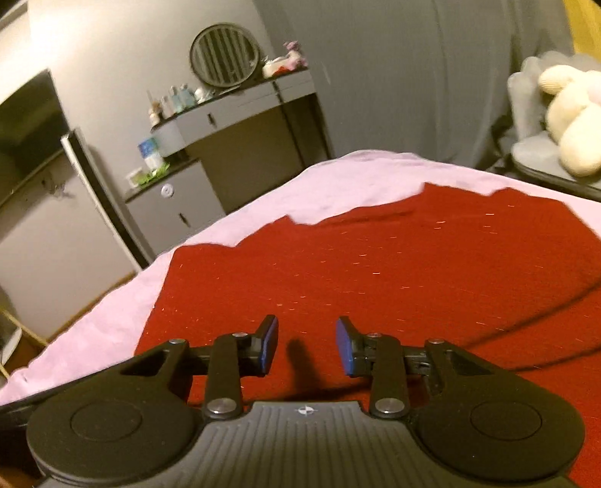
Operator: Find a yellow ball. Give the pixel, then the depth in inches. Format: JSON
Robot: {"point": null, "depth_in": null}
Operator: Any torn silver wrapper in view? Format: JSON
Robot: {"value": false}
Operator: How far would I have to move to get from the sweater at column 378, row 264 to the spot at column 375, row 102 in a straight line, in inches? Format: JSON
Robot: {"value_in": 46.5}
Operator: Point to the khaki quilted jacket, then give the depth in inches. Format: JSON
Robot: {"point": null, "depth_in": null}
Operator: Where in the image do you see any blanket, and how far from the camera (in inches)? Format: JSON
Robot: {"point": [111, 321], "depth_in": 13.1}
